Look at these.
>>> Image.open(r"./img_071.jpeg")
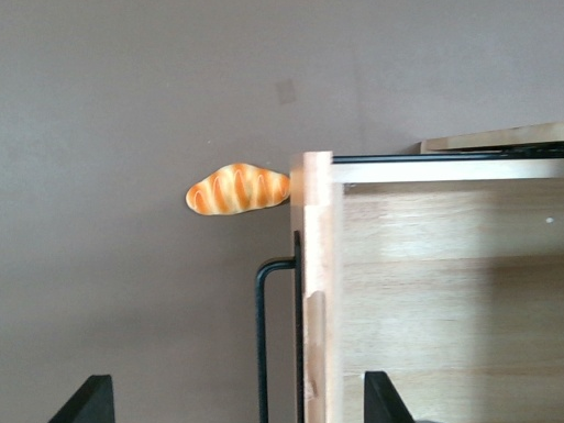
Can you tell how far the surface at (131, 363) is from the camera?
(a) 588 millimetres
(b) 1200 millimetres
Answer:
a
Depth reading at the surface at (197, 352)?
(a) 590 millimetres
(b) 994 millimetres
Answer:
a
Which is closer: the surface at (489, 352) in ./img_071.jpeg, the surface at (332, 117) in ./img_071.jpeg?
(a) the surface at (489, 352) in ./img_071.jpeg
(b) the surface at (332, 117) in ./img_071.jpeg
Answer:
a
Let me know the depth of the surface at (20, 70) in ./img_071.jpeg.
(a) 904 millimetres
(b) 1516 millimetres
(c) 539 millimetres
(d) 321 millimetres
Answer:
c
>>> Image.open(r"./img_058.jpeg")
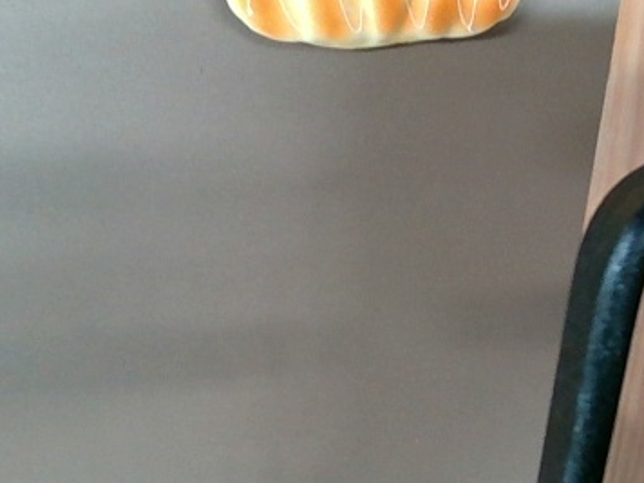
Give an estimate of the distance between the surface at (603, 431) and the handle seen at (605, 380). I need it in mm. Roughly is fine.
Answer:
9 millimetres
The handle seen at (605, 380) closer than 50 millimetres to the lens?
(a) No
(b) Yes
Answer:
a
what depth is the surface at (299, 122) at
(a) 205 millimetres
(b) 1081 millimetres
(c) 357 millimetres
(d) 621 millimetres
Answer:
c
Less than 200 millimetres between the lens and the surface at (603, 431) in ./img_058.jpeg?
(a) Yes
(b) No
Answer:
a
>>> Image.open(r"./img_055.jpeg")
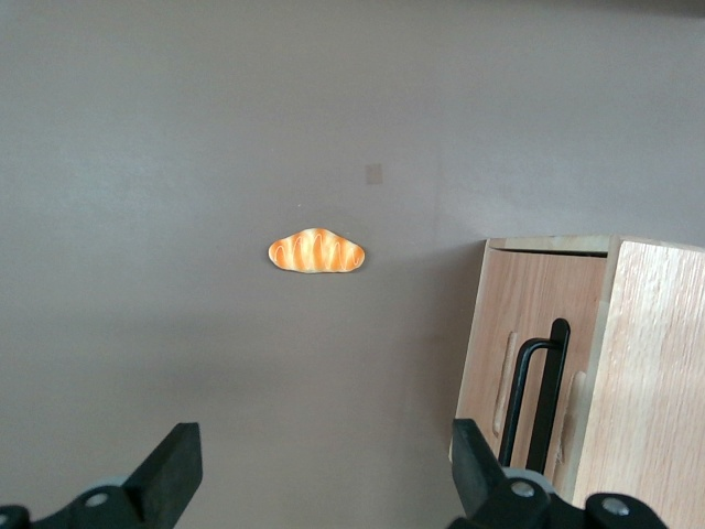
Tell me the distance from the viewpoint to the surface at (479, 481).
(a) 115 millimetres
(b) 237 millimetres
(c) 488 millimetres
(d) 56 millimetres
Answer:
a
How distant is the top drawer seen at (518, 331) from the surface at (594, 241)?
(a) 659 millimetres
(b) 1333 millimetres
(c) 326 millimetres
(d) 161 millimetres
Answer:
d
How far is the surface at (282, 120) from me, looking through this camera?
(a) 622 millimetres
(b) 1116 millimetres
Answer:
a
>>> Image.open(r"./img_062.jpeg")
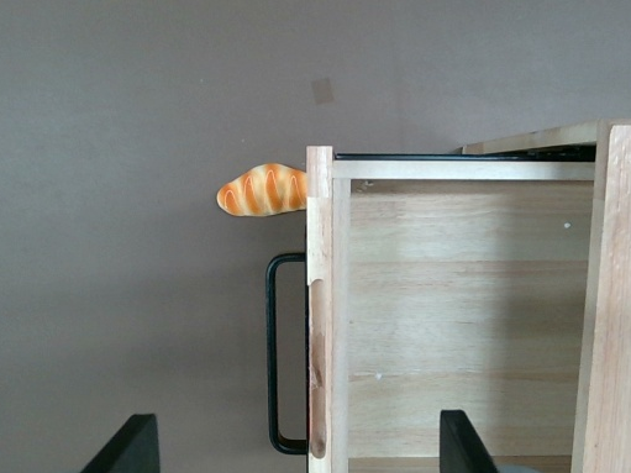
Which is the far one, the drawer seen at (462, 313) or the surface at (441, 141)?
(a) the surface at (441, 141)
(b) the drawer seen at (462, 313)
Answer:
a
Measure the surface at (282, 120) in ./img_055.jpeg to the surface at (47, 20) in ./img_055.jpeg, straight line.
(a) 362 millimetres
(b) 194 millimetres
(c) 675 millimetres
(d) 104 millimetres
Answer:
a
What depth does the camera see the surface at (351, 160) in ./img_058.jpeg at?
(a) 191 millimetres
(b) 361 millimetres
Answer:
b
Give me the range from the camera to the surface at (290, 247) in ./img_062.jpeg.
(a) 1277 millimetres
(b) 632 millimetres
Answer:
b
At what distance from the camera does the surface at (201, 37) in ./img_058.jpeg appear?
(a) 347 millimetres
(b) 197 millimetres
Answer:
a
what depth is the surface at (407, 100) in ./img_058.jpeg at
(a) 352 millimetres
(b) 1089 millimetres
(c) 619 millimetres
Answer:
a
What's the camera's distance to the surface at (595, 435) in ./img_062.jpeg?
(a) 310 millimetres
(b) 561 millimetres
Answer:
a
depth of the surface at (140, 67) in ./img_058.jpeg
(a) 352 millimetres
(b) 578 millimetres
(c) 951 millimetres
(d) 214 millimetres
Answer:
a
